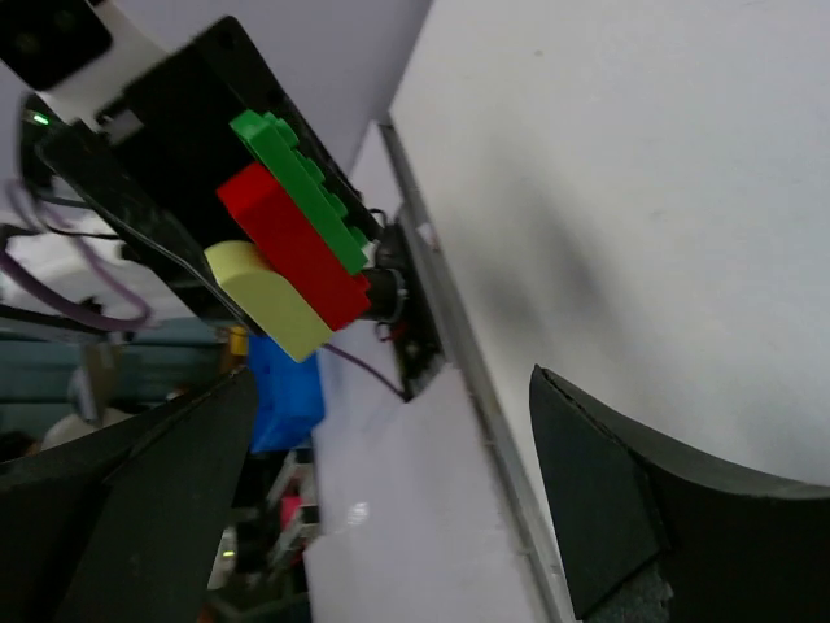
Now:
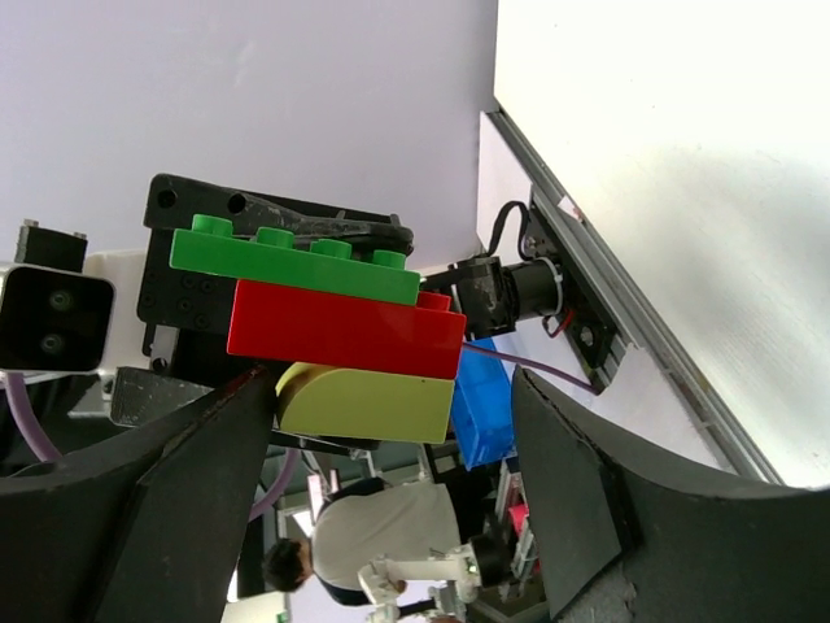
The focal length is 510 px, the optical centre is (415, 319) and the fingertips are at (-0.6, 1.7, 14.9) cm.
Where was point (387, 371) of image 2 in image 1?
[306, 300]
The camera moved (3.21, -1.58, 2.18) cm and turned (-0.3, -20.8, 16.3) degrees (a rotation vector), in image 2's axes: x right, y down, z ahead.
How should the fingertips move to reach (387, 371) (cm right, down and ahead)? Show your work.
Same point in image 1: (306, 300)
Lens distortion: small
With the camera's turn undone = (306, 300) rotated by (0.3, 20.8, -16.3) degrees = (490, 302)
Shift in x = 490 − 387 = 103 px
Pixels from centre = 490 − 415 = 75 px
Depth = (focal length × move right − pixels from centre × move ahead) / shift = (510 × 3.21 − 75 × 2.18) / 103 = (1637.1 − 163.5) / 103 = 1473.6 / 103 = 14.3 cm
Right of the camera = (x − centre x) × depth / focal length = (387 − 415) × 14.3 / 510 = -0.8 cm
Down from the camera = (y − centre y) × depth / focal length = (371 − 319) × 14.3 / 510 = 1.5 cm
Offset = (right, down, depth) − fingertips = (-0.8, 1.5, 14.3) − (-0.6, 1.7, 14.9) = (-0.2, -0.2, -0.6) cm
Between the fingers? yes
